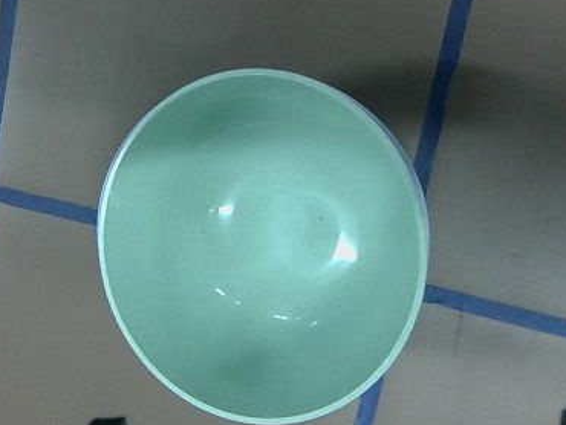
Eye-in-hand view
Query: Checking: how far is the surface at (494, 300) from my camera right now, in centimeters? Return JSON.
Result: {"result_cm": 38.8}
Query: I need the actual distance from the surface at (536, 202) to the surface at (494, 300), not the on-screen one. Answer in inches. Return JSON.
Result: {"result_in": 2.3}
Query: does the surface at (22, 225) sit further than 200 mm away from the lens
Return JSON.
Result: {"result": true}
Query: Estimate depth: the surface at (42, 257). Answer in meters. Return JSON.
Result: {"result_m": 0.420}
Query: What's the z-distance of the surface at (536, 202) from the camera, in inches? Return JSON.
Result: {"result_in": 14.9}
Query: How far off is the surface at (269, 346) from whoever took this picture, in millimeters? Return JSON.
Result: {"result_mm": 367}
